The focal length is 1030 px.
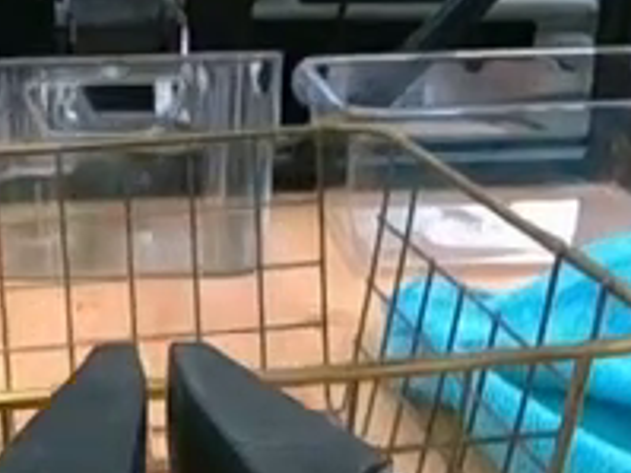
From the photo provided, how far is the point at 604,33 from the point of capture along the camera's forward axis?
795 millimetres

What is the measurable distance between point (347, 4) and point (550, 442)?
0.792 m

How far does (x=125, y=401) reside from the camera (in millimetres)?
87

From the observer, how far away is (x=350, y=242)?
66.5 cm

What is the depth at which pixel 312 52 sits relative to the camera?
1.188 metres

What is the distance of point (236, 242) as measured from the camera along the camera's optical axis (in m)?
0.609

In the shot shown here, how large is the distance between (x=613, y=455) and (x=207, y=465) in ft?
1.169

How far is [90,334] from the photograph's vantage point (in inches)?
21.60

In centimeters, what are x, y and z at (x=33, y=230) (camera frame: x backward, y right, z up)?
(-58.7, -16.5, 0.4)

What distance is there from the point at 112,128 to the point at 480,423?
13.91 inches

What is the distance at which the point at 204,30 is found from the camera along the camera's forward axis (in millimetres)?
1204

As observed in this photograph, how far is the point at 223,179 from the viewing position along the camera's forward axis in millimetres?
592

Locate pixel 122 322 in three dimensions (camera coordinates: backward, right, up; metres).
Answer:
(-0.564, -0.108, -0.048)

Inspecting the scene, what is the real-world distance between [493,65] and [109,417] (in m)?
0.712

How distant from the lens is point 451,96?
77.1 centimetres

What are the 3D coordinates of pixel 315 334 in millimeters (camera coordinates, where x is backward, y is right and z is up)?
(-563, -3, -52)

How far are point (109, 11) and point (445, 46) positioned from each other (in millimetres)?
240
